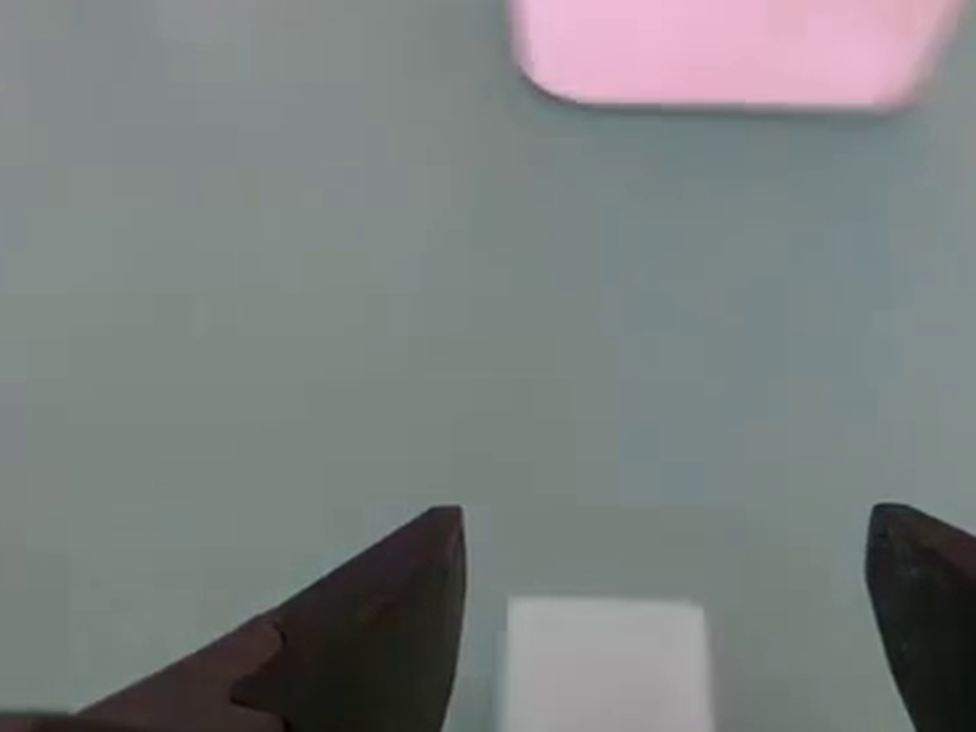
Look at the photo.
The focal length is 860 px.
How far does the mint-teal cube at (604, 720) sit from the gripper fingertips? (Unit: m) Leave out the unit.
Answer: 0.032
